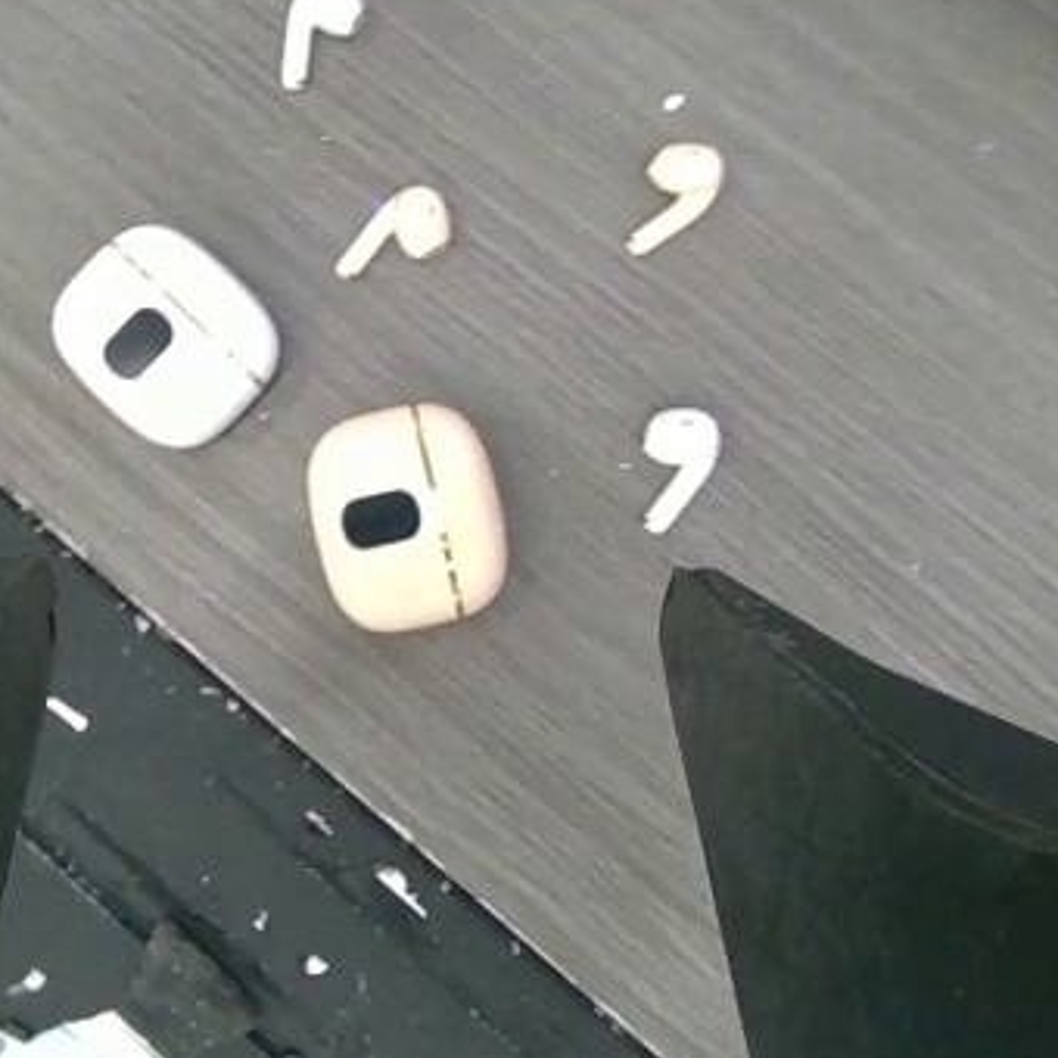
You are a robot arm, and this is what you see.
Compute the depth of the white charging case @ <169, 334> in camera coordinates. about 29.1cm
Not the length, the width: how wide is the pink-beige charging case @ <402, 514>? about 4.5cm
